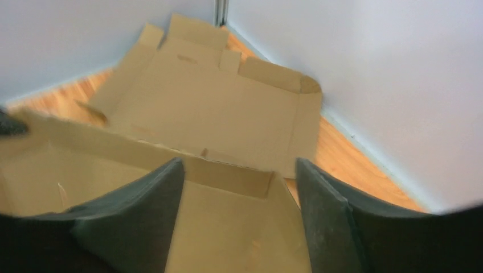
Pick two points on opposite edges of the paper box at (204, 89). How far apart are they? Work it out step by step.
Real size ≈ 52.9 cm
Edge pixels: (118, 65), (318, 121)
Size in pixels = √((318 - 118)² + (121 - 65)²) = 208 px
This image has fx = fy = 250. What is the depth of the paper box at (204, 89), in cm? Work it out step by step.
Depth = focal length · real size / size in pixels = 250 · 52.9 / 208 = 63.6 cm
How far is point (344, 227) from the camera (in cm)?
7.8
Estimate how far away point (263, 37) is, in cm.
73.4
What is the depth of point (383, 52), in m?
0.484
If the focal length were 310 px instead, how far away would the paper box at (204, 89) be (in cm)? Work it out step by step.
Depth = focal length · real size / size in pixels = 310 · 52.9 / 208 = 78.8 cm
